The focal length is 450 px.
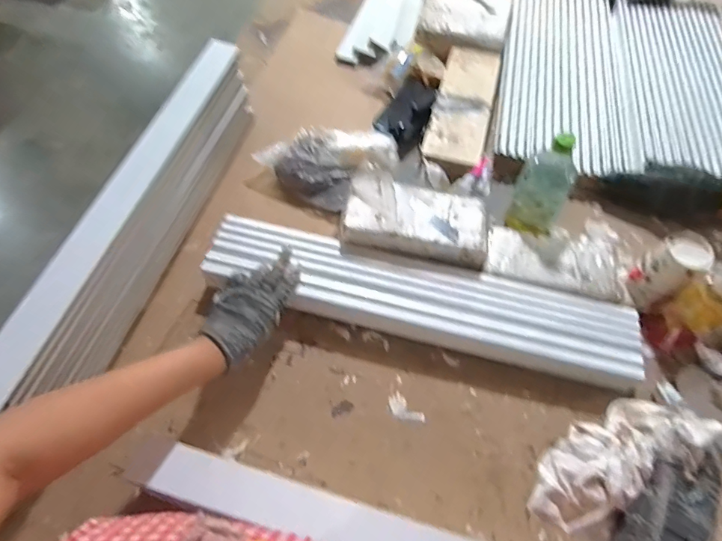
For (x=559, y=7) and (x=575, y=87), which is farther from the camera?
(x=559, y=7)

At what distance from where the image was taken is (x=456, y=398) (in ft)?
2.123

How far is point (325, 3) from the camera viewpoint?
1.196 meters

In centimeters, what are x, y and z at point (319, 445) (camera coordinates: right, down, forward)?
(-5.6, 23.6, 60.5)

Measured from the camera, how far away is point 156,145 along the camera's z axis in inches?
24.43

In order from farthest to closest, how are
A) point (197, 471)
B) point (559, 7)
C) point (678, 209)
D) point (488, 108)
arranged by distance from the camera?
point (559, 7)
point (488, 108)
point (678, 209)
point (197, 471)

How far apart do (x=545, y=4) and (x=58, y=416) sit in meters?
1.348

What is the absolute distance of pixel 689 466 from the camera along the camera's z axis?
0.388m

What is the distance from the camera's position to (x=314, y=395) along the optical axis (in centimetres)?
63.8

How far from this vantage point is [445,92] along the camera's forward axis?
2.985 ft

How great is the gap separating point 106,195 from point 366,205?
0.361 metres

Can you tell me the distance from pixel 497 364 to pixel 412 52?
71.5 centimetres

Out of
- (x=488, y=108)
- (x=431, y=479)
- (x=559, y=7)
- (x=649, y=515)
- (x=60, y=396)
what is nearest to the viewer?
(x=649, y=515)

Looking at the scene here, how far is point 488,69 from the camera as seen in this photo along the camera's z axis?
37.95 inches

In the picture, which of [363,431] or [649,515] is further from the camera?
[363,431]

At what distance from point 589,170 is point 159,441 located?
845mm

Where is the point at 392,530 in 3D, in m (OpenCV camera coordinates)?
(0.034, 0.280, 0.484)

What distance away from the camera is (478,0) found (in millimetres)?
1053

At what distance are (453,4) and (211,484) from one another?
3.572ft

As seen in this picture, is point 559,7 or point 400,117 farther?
point 559,7

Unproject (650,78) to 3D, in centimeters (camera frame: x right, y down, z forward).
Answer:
(66.1, -43.8, 101.0)

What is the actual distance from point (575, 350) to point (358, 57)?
0.790m

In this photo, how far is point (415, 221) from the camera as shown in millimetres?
694
